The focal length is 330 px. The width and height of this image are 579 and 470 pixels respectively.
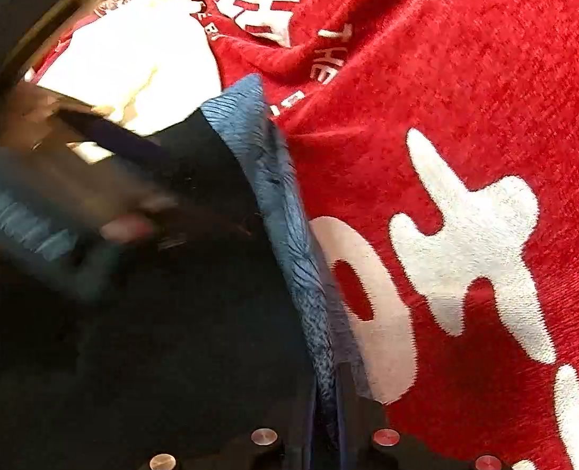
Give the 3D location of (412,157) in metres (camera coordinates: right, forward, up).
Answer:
(0.085, 0.216, 0.057)

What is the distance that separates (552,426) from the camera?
114mm

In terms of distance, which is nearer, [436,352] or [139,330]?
[139,330]

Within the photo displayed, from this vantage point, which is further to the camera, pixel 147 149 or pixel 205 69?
pixel 205 69

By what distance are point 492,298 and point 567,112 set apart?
0.379 ft

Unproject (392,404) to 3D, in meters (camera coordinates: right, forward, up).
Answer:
(0.055, 0.154, -0.091)

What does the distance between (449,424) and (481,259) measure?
0.322 feet

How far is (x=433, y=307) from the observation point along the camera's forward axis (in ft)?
0.60

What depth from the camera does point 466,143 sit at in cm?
17.7

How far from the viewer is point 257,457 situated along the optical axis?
6.2cm

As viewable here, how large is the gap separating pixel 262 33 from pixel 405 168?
362mm

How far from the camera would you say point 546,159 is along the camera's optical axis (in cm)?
13.0

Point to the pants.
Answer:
(121, 351)

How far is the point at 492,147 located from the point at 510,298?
88 millimetres

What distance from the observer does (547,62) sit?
12.1cm

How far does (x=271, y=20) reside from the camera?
0.40 metres

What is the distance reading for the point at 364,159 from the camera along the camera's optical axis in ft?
0.84

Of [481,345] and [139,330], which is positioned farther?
[481,345]
